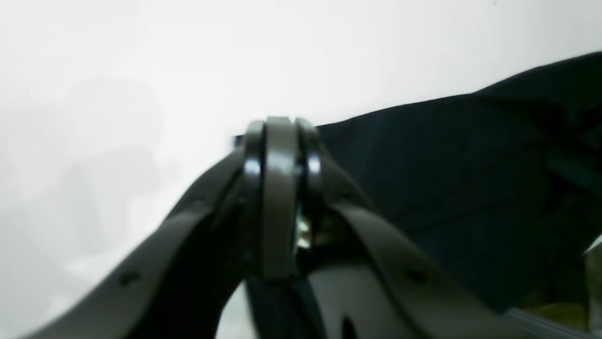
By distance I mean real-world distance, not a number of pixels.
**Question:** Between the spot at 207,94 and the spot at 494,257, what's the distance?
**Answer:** around 12.4 inches

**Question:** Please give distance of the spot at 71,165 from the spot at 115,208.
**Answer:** around 1.1 inches

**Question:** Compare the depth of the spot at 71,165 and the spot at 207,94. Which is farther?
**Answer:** the spot at 207,94

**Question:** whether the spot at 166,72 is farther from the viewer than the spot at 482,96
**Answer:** no

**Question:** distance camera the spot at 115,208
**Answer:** around 7.0 inches

